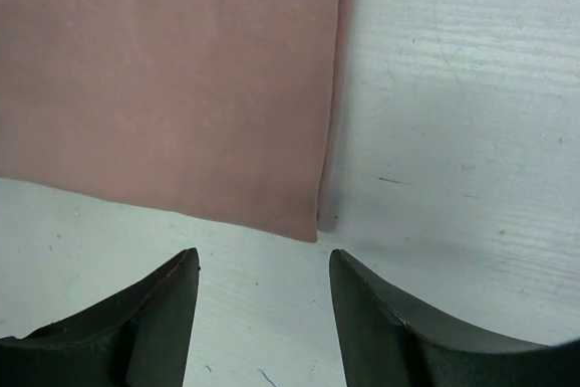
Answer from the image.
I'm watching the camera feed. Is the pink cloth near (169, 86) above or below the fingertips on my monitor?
Above
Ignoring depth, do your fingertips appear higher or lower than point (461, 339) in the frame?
Higher
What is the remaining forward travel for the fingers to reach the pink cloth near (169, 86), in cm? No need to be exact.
Approx. 10cm
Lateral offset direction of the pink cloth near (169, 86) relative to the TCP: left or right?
Left
